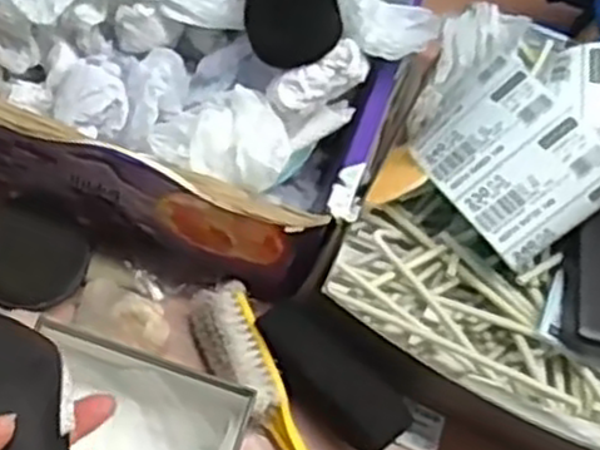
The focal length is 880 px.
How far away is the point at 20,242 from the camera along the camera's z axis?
66.1 centimetres

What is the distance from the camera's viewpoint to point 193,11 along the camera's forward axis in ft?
2.092

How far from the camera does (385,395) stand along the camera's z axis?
669 millimetres

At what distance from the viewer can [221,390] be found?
59.9 cm

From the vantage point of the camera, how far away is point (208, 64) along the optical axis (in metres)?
0.660

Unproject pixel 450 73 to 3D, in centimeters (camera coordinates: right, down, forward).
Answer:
(11.1, -12.1, 74.5)

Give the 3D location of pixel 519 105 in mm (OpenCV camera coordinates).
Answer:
(150, -87, 691)

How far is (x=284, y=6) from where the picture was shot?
61.2 cm

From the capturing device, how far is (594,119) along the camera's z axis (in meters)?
0.689

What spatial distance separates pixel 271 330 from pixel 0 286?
0.215m

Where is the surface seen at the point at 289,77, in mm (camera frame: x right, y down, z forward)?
(-12, -102, 620)

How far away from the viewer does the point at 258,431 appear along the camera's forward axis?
2.212 feet

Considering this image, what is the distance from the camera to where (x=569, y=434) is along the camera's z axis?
0.650 meters
